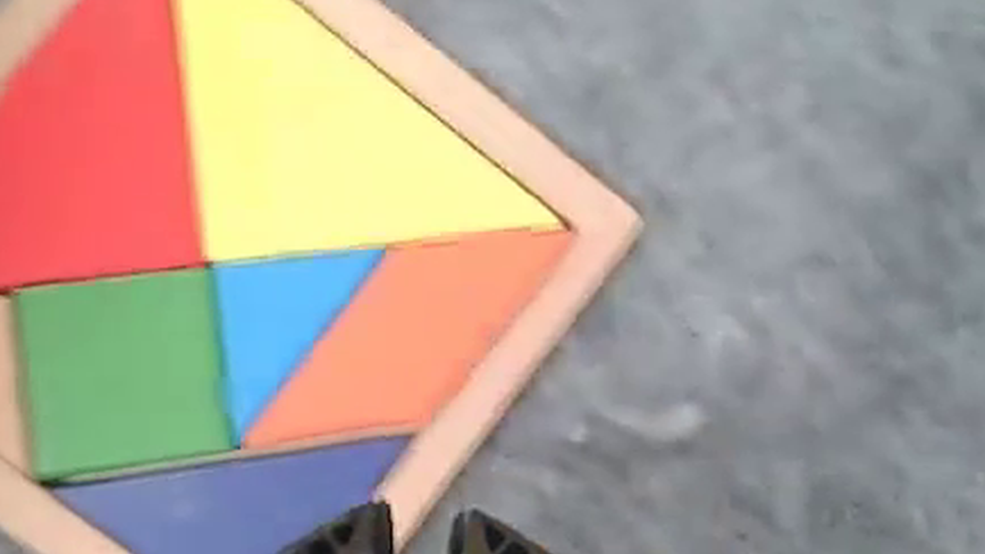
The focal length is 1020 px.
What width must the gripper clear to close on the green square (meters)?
0.036m

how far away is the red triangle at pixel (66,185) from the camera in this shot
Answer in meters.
0.194m

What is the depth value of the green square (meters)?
0.195m

